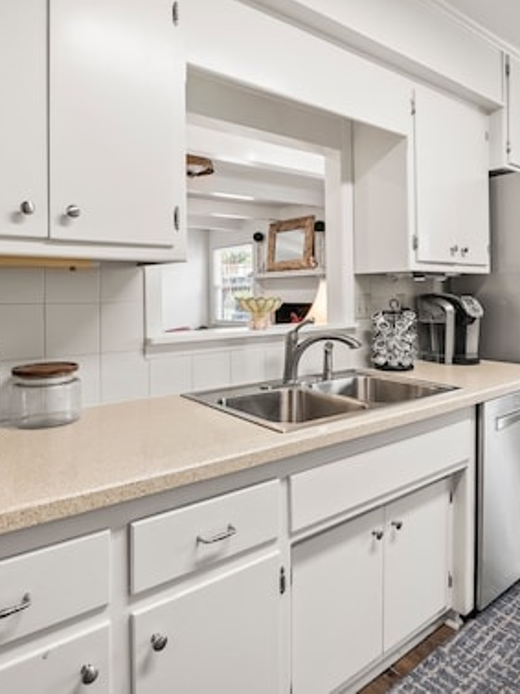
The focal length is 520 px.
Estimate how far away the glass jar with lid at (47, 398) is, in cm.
136.5
